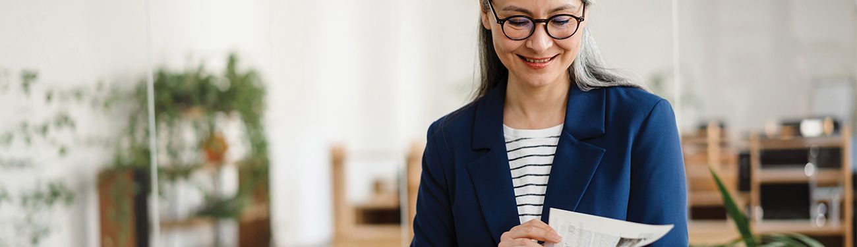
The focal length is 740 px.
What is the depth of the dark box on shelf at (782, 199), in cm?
334.2
